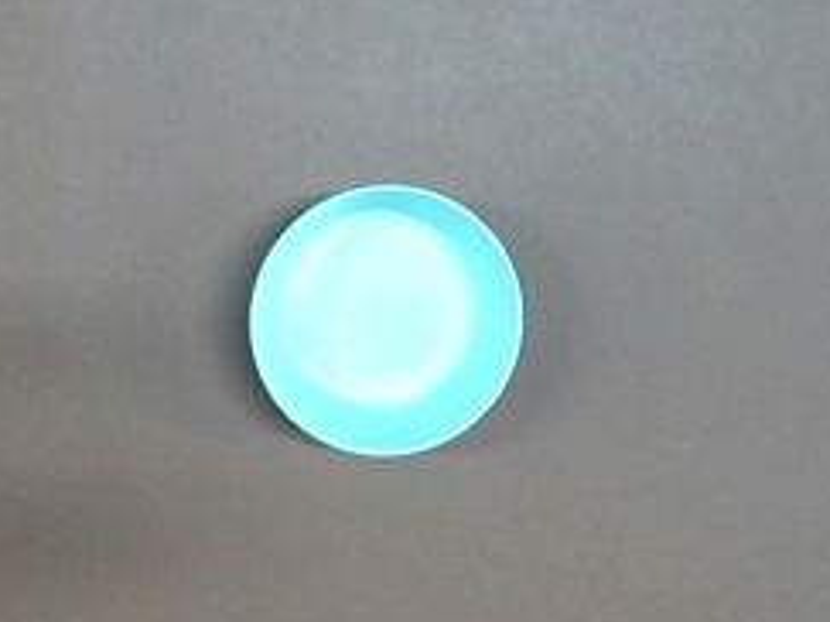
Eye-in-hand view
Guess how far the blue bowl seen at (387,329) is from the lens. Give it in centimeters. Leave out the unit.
61.4
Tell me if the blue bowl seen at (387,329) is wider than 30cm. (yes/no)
no
